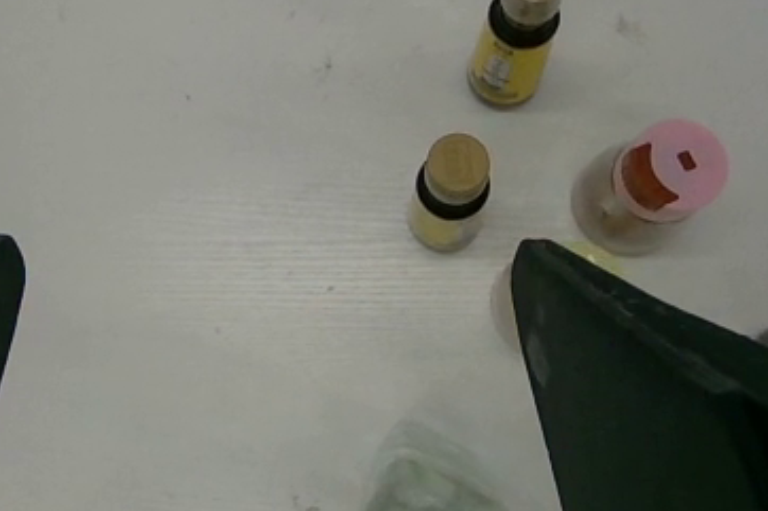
[request] Are the gripper fingertips closer than 500 mm to the pink-capped bottle at 652,181?
(A) No
(B) Yes
[reply] (B)
